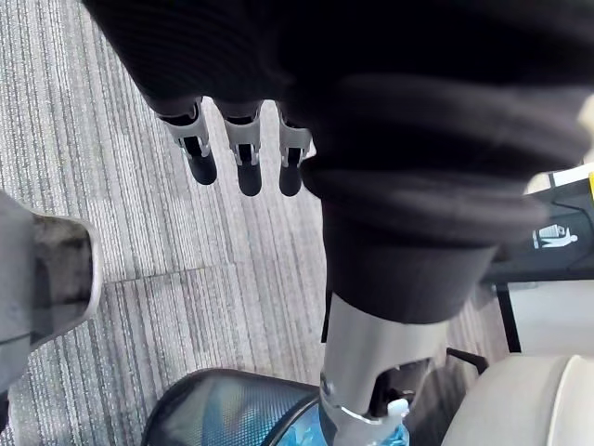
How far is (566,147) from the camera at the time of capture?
6.3 centimetres

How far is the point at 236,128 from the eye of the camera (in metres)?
0.145

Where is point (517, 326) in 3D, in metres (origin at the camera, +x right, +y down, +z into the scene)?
(0.970, 0.429, 1.279)

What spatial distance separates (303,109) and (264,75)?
0.043 feet

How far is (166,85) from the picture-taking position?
3.08 inches

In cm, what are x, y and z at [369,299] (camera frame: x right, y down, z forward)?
(1.6, 1.6, 6.7)

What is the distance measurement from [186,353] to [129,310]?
0.440 feet

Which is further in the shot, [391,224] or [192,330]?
[192,330]

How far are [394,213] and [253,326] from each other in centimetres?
64.3

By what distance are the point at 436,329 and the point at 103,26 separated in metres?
0.111

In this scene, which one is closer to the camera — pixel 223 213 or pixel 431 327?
pixel 431 327

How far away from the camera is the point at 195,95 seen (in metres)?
0.087

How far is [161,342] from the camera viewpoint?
52.7 centimetres

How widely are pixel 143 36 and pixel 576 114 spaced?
0.096 m

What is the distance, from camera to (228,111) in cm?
10.7

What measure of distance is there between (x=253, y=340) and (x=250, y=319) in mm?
48

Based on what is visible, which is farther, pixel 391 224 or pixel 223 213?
pixel 223 213

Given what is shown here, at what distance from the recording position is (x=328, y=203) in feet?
0.206

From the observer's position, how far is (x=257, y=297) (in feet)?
2.160

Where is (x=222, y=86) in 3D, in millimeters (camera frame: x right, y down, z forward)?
(-22, -38, 74)

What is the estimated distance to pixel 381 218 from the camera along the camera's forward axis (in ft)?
0.177
